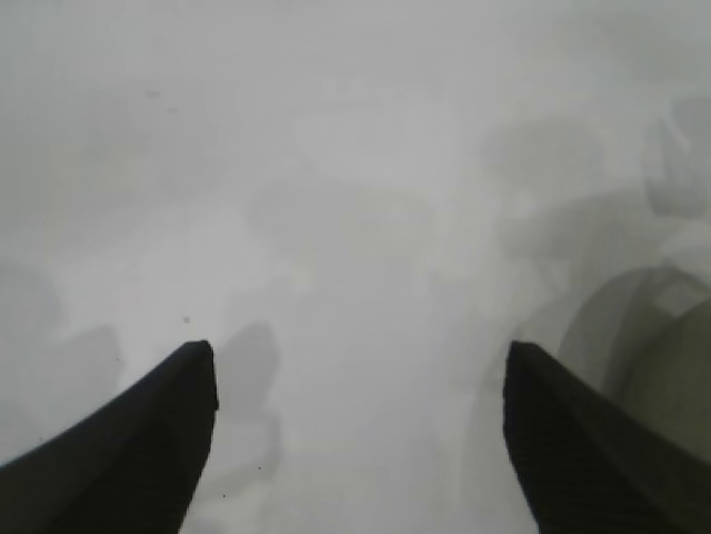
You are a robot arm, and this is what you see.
### the depth at point (x=464, y=59)?
around 34.7 cm

### Camera distance of point (x=393, y=458)?
around 27.4 cm

### Point (x=129, y=178) or point (x=444, y=148), farther from camera?
point (x=444, y=148)

